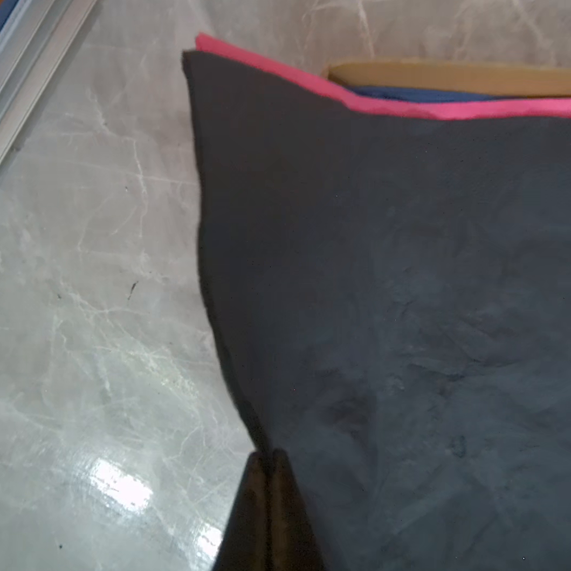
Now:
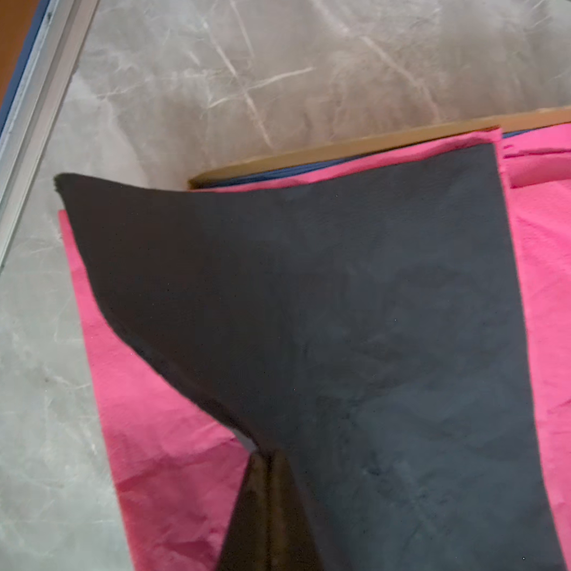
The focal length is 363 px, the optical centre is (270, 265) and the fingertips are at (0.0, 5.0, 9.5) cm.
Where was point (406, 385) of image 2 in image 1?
[512, 366]
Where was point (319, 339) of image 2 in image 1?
[422, 300]
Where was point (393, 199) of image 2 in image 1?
[537, 155]
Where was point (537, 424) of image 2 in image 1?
out of view
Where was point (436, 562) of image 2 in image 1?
[509, 557]
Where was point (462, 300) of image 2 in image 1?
out of view
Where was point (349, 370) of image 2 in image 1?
[451, 341]
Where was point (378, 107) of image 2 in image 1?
[501, 58]
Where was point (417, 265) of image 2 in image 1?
[548, 234]
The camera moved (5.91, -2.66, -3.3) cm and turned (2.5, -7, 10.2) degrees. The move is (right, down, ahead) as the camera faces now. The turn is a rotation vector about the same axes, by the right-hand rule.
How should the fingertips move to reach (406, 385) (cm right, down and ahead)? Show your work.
In image 1: (512, 366)
Lens distortion: small
Without the rotation = (512, 366) rotated by (-2.5, 7, -10.2) degrees = (603, 340)
Shift in x = 603 - 406 = 197 px
Pixels from centre = 603 - 270 = 333 px
Depth = (focal length * move right - pixels from centre * move ahead) / shift = (363 * 5.91 - 333 * (-3.3)) / 197 = (2145.33 - (-1098.9)) / 197 = 3244.23 / 197 = 16.5 cm
Right of the camera ~ 6.2 cm
Down from the camera ~ 5.1 cm
From the fingertips = (right, down, depth) - fingertips = (6.2, 5.1, 16.5) - (0.0, 5.0, 9.5) = (6.2, 0.1, 7.0) cm
Is that point where the fingertips would close? no
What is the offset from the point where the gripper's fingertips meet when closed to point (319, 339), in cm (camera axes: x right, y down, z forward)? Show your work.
In image 1: (422, 300)
Lens distortion: small
Without the rotation = (422, 300) rotated by (-2.5, 7, -10.2) degrees = (483, 285)
Shift in x = 483 - 319 = 164 px
Pixels from centre = 483 - 270 = 213 px
Depth = (focal length * move right - pixels from centre * move ahead) / shift = (363 * 5.91 - 213 * (-3.3)) / 164 = (2145.33 - (-702.9)) / 164 = 2848.23 / 164 = 17.4 cm
Right of the camera ~ 2.4 cm
Down from the camera ~ 3.3 cm
From the fingertips = (right, down, depth) - fingertips = (2.4, 3.3, 17.4) - (0.0, 5.0, 9.5) = (2.4, -1.7, 7.9) cm
Is that point where the fingertips would close? no
